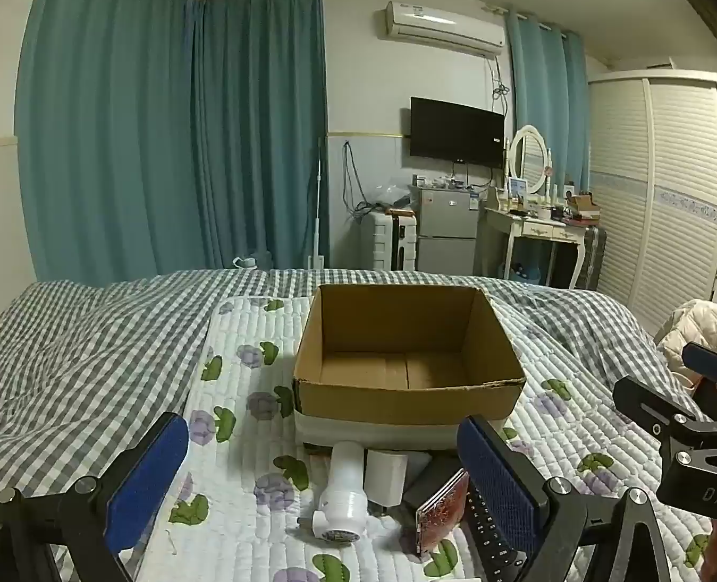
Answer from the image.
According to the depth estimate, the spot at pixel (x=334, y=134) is 80.6 inches from the camera.
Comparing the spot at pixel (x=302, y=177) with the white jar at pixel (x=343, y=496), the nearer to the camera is the white jar at pixel (x=343, y=496).
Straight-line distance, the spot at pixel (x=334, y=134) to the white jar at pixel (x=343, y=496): 86.7 inches.
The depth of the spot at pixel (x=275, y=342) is 18.6 inches.
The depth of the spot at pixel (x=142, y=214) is 50.2 inches.
